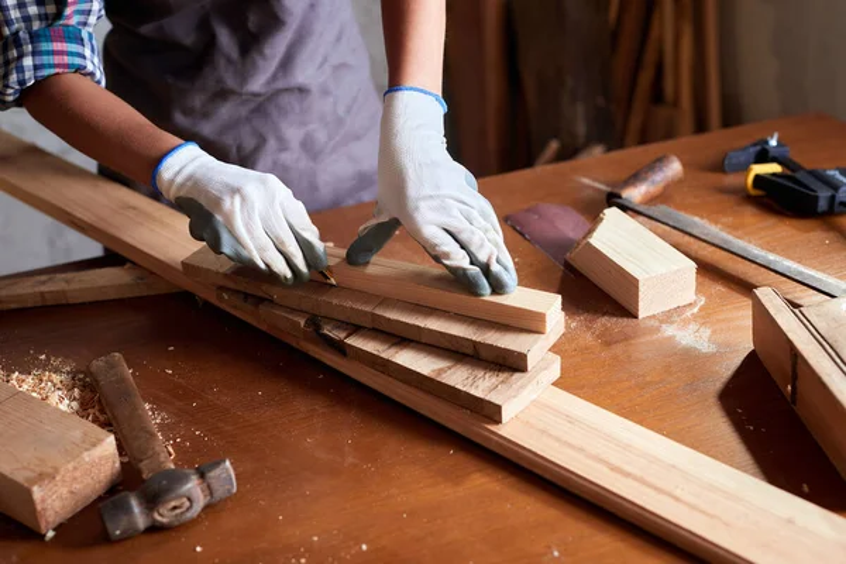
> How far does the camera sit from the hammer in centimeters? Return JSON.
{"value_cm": 114}
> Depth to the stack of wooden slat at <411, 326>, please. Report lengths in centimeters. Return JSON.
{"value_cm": 123}
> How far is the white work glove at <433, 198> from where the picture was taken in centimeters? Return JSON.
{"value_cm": 128}
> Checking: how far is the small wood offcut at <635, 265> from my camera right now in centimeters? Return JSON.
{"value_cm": 132}
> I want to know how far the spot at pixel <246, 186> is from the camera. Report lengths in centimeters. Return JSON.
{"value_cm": 129}
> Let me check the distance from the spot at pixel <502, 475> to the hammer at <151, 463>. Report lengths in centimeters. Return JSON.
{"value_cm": 29}
